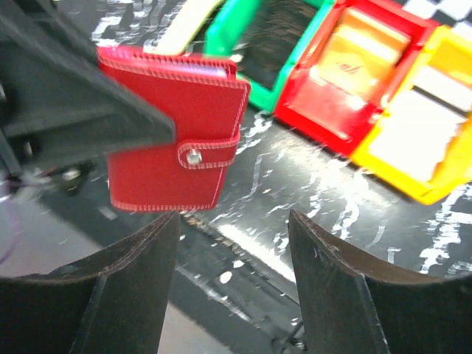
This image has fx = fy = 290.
**Question:** Is the yellow bin at (x=446, y=53) less than 6 inches away from the gripper tips or not? Return a boolean.
**Answer:** False

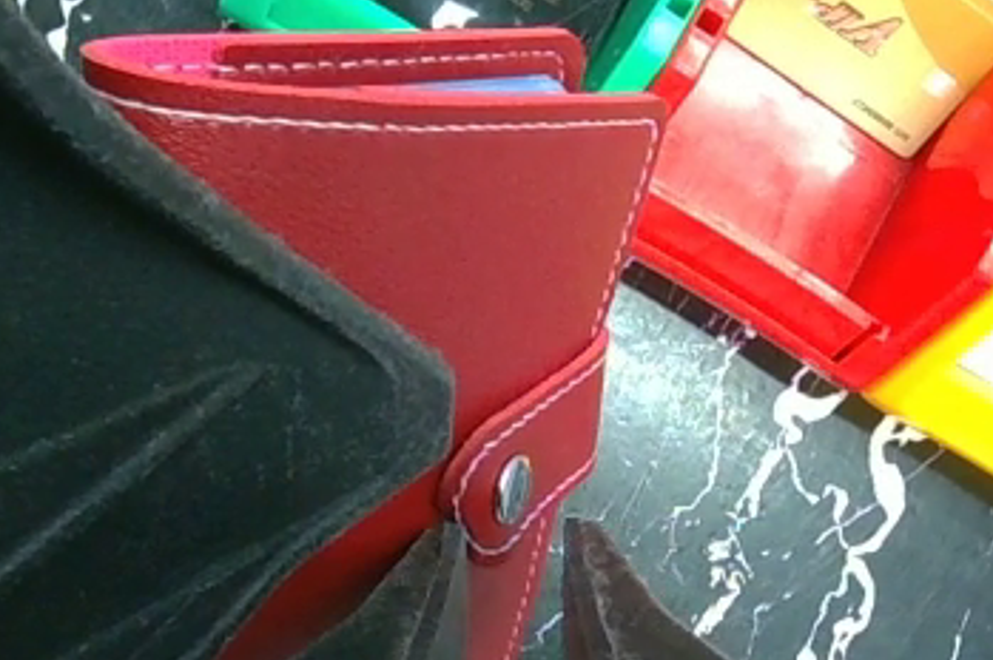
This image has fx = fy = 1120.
**Question:** Is the card holder at (x=470, y=209) less than 1 inch away from the gripper tips or not? Return a boolean.
**Answer:** False

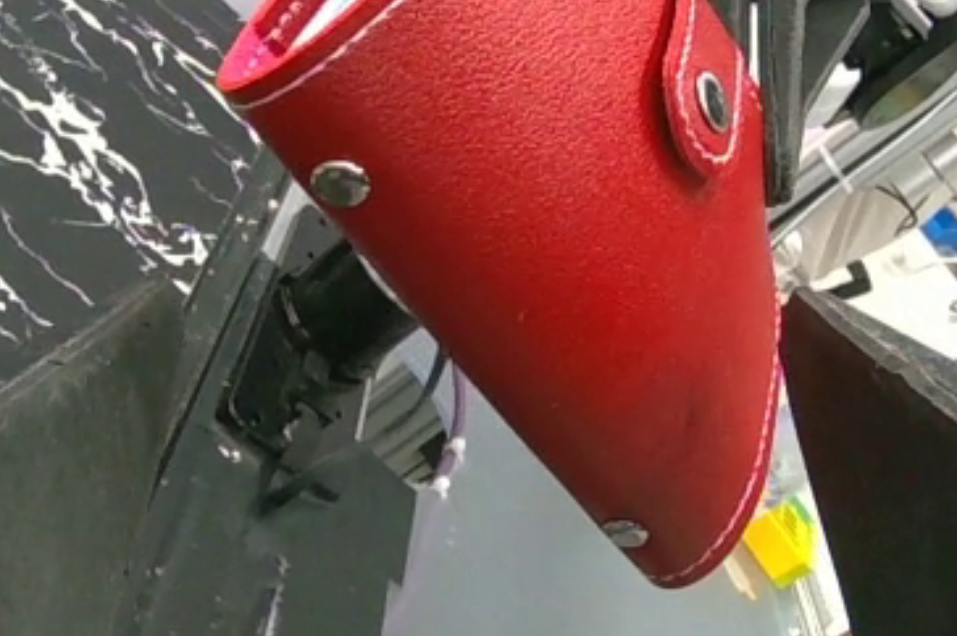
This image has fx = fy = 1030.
**Question:** Is the card holder at (x=532, y=103) less than 3 inches away from the gripper tips or not? Return a boolean.
**Answer:** True

